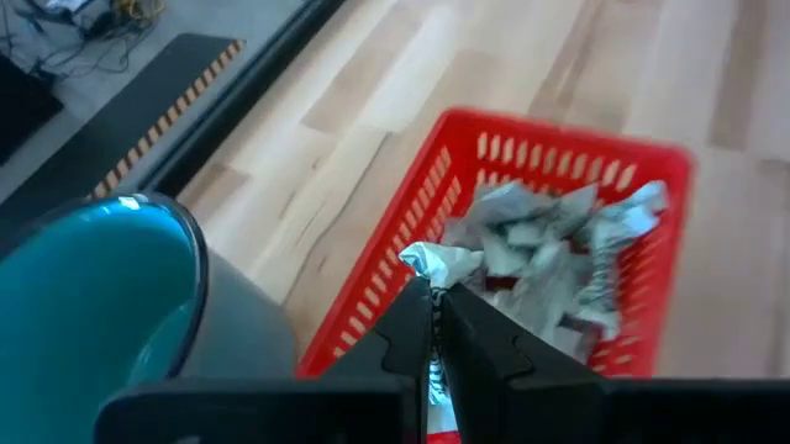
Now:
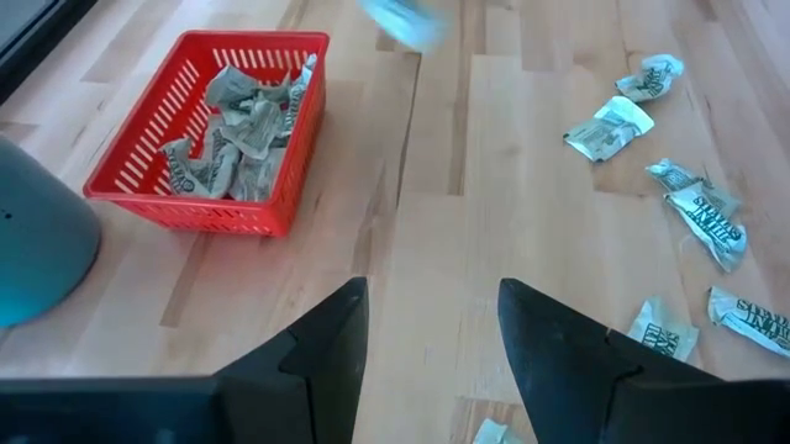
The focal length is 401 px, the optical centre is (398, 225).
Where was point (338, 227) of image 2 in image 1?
out of view
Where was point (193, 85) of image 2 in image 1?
[442, 182]
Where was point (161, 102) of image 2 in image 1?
[404, 217]
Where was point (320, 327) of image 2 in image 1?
on the gripper
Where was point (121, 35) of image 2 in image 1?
[348, 68]
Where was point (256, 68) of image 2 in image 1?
[533, 169]
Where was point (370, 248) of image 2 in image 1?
out of view
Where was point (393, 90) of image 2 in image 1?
[745, 231]
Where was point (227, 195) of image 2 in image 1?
hidden
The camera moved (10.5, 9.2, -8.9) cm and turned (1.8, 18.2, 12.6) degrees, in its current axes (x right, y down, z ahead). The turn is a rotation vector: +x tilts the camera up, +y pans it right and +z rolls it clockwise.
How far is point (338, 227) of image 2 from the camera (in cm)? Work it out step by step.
Match in image 1: out of view, so can't triangulate
Estimated depth ~ 26.5 cm
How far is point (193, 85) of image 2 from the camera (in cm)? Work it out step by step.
Match in image 1: (442, 182)
Lens distortion: small
Corrected for the turn = (442, 182) rotated by (-1.8, -18.2, -12.6) degrees = (305, 200)
Shift in y = 200 - 85 = 115 px
Pixels from centre = 200 - 225 = -25 px
Depth = (focal length * move down - pixels from centre * move ahead) / shift = (401 * 9.2 - (-25) * (-8.9)) / 115 = (3689.2 - 222.5) / 115 = 3466.7 / 115 = 30.1 cm
